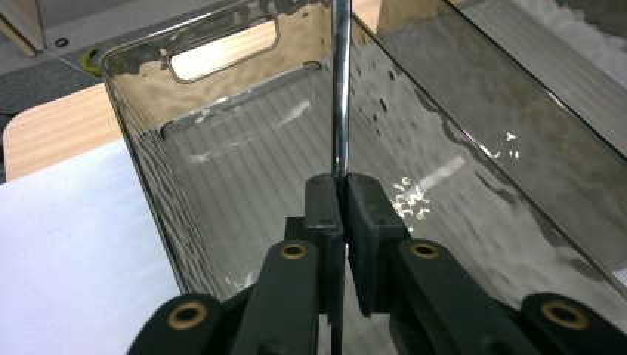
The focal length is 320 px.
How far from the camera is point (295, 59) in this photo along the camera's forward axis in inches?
10.86

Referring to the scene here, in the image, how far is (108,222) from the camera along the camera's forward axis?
0.737ft

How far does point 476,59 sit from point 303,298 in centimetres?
20.7

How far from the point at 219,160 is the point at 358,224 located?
18.2 cm

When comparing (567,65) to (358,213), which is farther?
(567,65)

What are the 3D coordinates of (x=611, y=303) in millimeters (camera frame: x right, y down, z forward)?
(121, 51, 130)

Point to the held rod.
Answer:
[340, 89]

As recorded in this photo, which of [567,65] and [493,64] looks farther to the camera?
[567,65]

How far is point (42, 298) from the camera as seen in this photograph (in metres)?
0.20

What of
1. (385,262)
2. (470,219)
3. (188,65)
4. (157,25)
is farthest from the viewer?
(157,25)

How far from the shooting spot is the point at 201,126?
0.26m

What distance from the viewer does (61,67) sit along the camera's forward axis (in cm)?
127.5

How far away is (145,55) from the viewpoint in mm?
211

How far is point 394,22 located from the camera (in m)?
0.27

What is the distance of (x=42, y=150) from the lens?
27.8 cm

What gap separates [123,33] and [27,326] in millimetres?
1504

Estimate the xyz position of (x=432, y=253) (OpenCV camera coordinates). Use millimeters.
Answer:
(26, 16, 69)

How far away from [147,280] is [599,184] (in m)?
0.27
